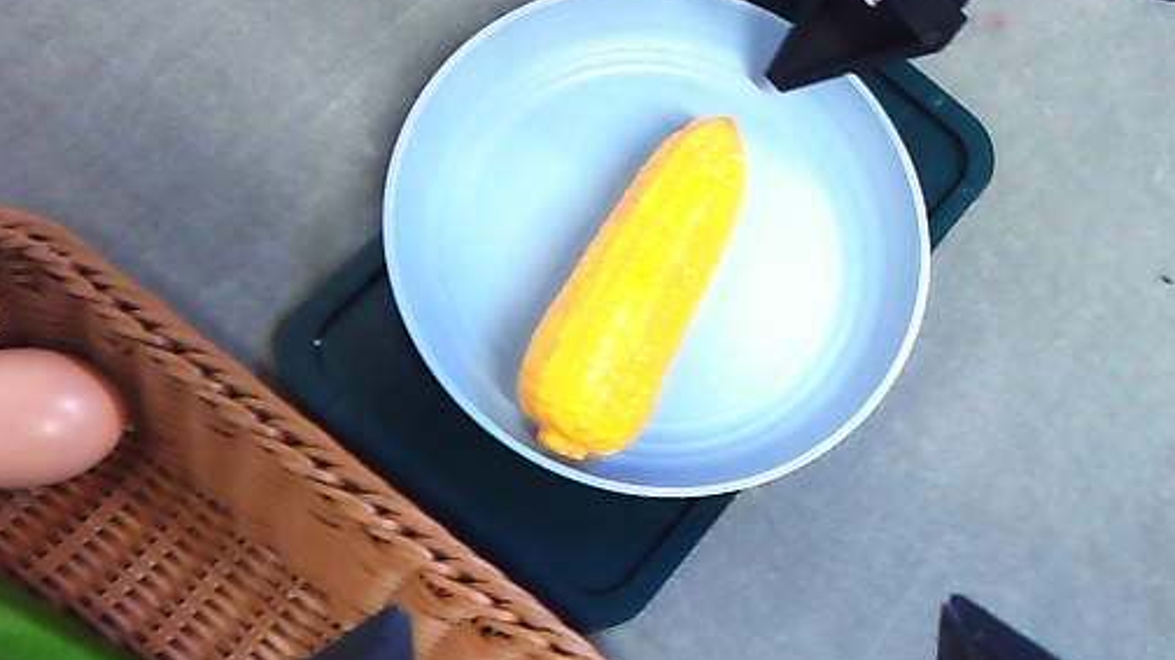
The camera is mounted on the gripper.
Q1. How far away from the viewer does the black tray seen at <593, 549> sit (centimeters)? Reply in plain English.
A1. The z-distance from the camera to the black tray seen at <593, 549> is 38.1 centimeters.

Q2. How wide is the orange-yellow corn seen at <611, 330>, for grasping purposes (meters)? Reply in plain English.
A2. The breadth of the orange-yellow corn seen at <611, 330> is about 0.044 meters.

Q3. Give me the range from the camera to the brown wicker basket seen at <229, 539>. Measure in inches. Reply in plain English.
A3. The brown wicker basket seen at <229, 539> appears at a camera distance of 14.1 inches.

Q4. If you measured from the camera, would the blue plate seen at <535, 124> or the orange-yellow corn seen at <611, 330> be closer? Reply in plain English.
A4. Of the blue plate seen at <535, 124> and the orange-yellow corn seen at <611, 330>, the camera is closer to the orange-yellow corn.

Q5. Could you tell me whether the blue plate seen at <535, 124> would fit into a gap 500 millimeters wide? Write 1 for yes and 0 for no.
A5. 1

